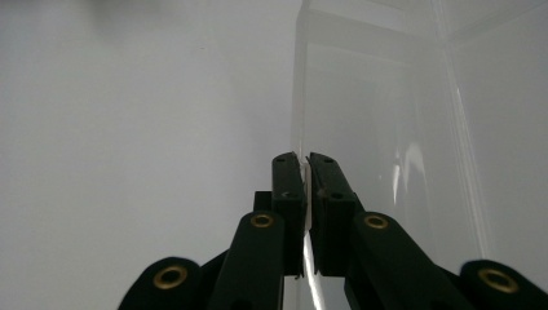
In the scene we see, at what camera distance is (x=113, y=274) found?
0.15m

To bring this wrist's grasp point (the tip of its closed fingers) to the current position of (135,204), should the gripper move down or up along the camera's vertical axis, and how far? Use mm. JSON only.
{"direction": "down", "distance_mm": 24}

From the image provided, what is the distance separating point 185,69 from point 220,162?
9.0 cm

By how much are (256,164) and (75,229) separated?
11.3 centimetres

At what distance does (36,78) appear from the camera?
8.57 inches

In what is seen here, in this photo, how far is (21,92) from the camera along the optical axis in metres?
0.21

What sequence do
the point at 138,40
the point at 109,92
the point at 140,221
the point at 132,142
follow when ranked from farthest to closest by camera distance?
the point at 138,40, the point at 109,92, the point at 132,142, the point at 140,221

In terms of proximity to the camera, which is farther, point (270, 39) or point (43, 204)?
point (270, 39)

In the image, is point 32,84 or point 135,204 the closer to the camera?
point 135,204

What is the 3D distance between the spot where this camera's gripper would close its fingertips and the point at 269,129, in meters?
0.09

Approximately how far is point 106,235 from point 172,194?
4.2cm

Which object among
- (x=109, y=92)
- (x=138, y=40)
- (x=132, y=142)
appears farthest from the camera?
(x=138, y=40)

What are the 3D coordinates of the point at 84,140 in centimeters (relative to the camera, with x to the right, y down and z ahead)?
(-12.9, -1.0, 19.1)

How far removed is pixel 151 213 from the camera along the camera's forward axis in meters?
0.17

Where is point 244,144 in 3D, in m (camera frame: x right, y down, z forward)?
(-0.019, -0.007, 0.190)

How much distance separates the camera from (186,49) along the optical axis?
9.18 inches

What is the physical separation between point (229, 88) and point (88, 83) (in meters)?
0.11

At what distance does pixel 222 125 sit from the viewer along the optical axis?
197 millimetres

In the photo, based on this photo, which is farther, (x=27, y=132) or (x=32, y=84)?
(x=32, y=84)

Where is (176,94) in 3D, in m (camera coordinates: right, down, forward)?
(-0.073, -0.045, 0.211)

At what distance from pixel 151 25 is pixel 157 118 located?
0.340 feet

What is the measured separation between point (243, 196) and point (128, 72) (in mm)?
141

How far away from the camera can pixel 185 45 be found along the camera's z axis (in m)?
0.23

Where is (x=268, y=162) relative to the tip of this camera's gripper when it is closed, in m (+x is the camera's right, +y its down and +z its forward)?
(-0.012, -0.002, 0.072)

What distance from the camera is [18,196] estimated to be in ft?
0.56

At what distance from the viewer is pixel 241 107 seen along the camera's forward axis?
20.5 cm
